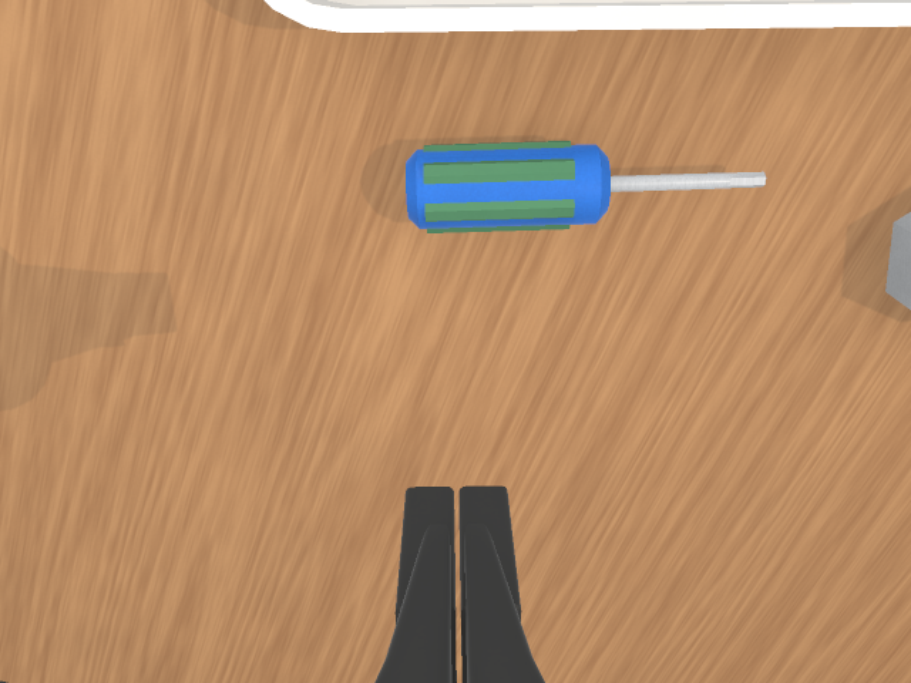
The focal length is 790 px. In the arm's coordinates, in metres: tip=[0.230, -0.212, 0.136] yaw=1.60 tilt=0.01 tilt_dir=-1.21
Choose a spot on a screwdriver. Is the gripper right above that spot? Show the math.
Screwdriver: pixel (530, 185)
Where the gripper would land: (455, 274)
Error right in the image ≈ 0.020 m
Error up in the image ≈ 0.032 m
Image right, in the arm's axes = (cos(yaw), sin(yaw)) = (cos(1.60), sin(1.60)) = (-0.029, 1.000)
Image up, in the arm's axes = (-sin(yaw), cos(yaw)) = (-1.000, -0.029)
Move = error right × image right + error up × image up = 0.020 × (-0.029, 1.000) + 0.032 × (-1.000, -0.029) = (-0.033, 0.019) m
New position = tip + move = (0.230, -0.212) + (-0.033, 0.019) = (0.197, -0.193) m
Length of the move = √((-0.033)² + 0.019²) = 0.038 m
Lined up (within 0.02 m)? 0.038 ≥ 0.02, so no
